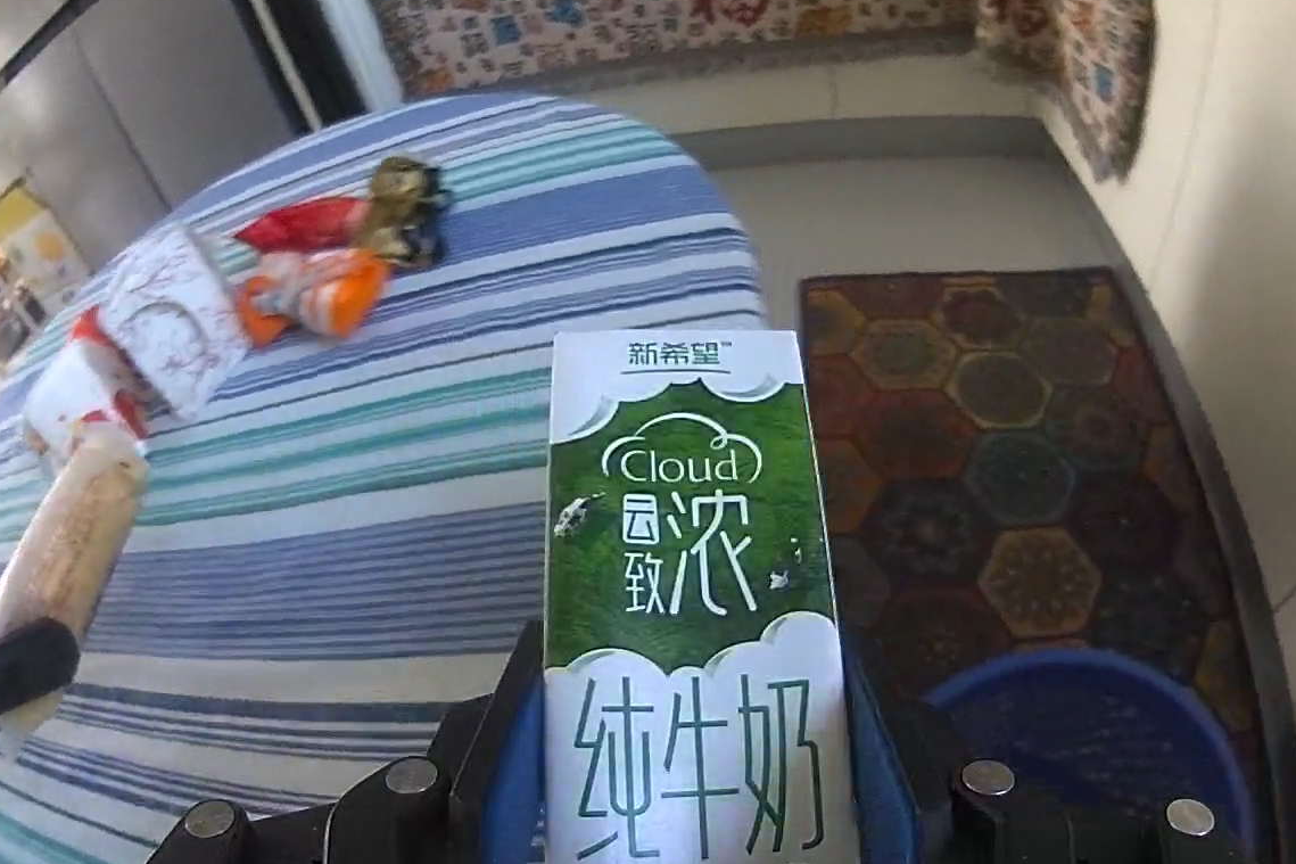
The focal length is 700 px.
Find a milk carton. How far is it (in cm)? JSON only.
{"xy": [701, 679], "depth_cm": 10.7}
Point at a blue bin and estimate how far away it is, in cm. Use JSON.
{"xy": [1156, 735], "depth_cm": 35.4}
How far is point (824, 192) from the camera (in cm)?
107.0
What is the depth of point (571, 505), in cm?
12.1
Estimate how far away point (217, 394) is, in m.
0.30
